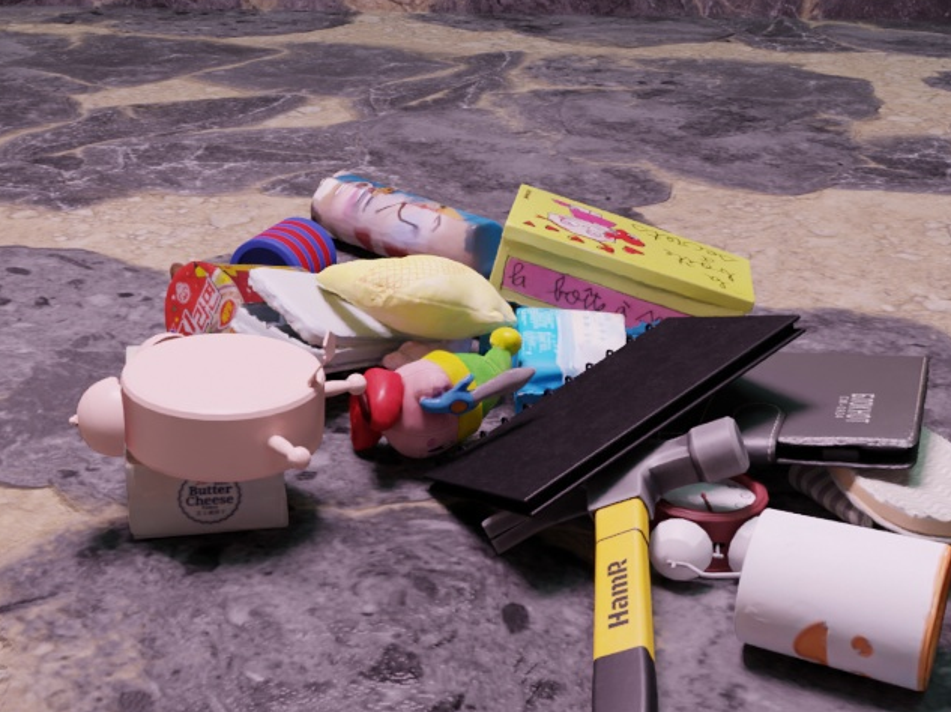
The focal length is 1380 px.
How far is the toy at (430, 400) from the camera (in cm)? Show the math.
Edge pixels: (349, 409), (534, 373)
Actual span ~ 13.7 cm
Span in pixels = sqrt((534 - 349)**2 + (409 - 373)**2) = 188 px
Distance from the camera = focal length * actual span / span in pixels = 1380 * 13.7 / 188 = 100.6 cm
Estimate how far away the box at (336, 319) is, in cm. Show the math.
Edge pixels: (249, 271), (380, 360)
Actual span ~ 13.0 cm
Span in pixels = sqrt((380 - 249)**2 + (360 - 271)**2) = 158 px
Distance from the camera = focal length * actual span / span in pixels = 1380 * 13.0 / 158 = 113.5 cm
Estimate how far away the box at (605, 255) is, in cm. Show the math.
Edge pixels: (502, 226), (752, 310)
Actual span ~ 23.0 cm
Span in pixels = sqrt((752 - 502)**2 + (310 - 226)**2) = 264 px
Distance from the camera = focal length * actual span / span in pixels = 1380 * 23.0 / 264 = 120.2 cm
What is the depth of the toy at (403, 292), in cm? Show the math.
Edge pixels: (323, 289), (497, 290)
Actual span ~ 14.0 cm
Span in pixels = sqrt((497 - 323)**2 + (290 - 289)**2) = 174 px
Distance from the camera = focal length * actual span / span in pixels = 1380 * 14.0 / 174 = 111.0 cm
